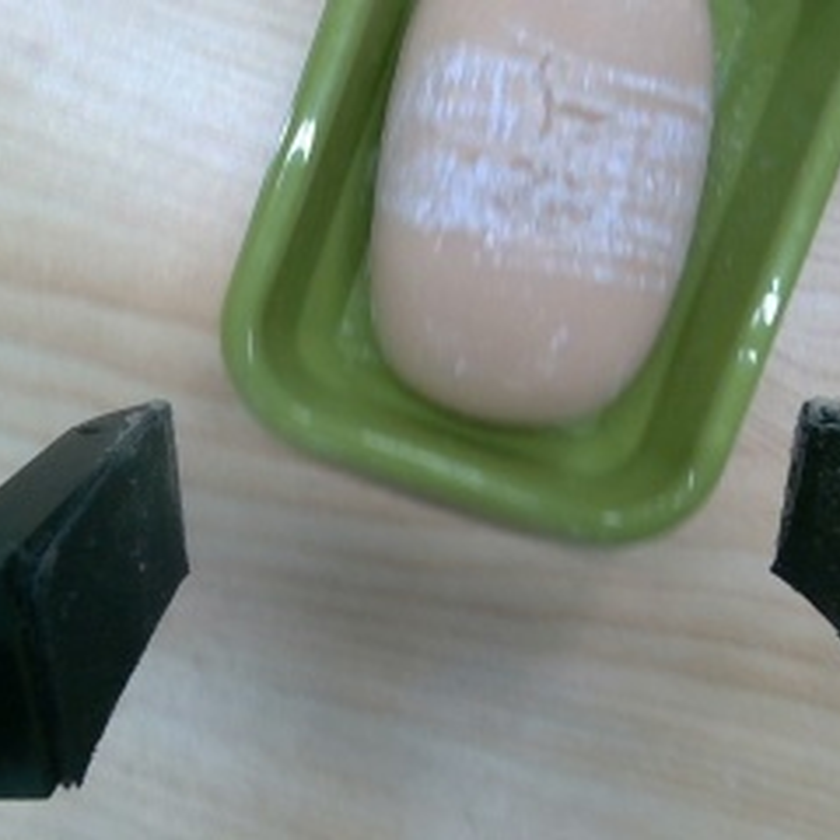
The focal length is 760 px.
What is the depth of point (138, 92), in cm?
15.4
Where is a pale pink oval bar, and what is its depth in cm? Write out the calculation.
Pixel: (540, 194)
Endpoints: (375, 186), (695, 221)
Size in pixels = √((695 - 375)² + (221 - 186)²) = 322 px
Actual size ≈ 5.5 cm
Distance = focal length · actual size / size in pixels = 760 · 5.5 / 322 = 13.0 cm
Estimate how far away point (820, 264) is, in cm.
17.2
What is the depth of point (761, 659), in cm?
17.9
